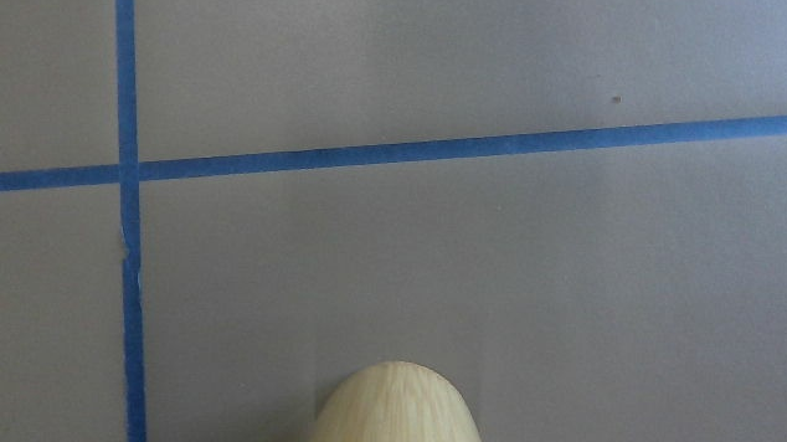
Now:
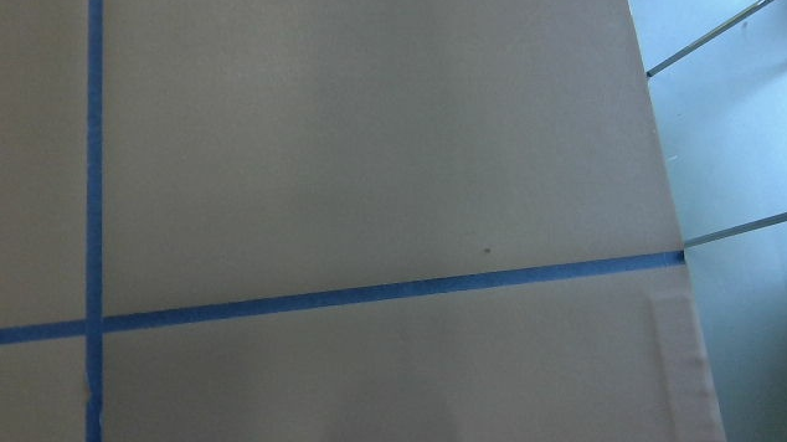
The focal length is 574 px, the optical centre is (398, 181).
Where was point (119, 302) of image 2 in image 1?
[158, 146]
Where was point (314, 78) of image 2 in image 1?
out of view
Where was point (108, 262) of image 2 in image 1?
[143, 97]
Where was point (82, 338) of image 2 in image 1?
[116, 185]
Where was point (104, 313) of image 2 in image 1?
[141, 158]
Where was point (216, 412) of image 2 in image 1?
[274, 280]
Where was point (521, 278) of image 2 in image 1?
[659, 136]
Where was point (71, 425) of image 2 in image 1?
[106, 284]
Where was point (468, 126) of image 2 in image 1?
out of view
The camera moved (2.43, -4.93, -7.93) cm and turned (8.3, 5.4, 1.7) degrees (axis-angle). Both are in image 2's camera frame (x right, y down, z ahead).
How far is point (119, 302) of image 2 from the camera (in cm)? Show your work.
In image 1: (158, 146)
Lens distortion: small
With the camera's turn undone = (158, 146) rotated by (-8.3, -5.4, -1.7) degrees = (91, 238)
Parallax in y = 238 - 302 = -64 px
Pixels from centre = 238 - 181 = 57 px
Depth = (focal length * move down - pixels from centre * move ahead) / parallax = (574 * (-4.93) - 57 * (-7.93)) / (-64) = (-2829.82 - (-452.01)) / (-64) = -2377.81 / (-64) = 37.2 cm
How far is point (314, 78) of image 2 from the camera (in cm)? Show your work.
In image 1: out of view, so can't triangulate
Depth ~ 41.7 cm
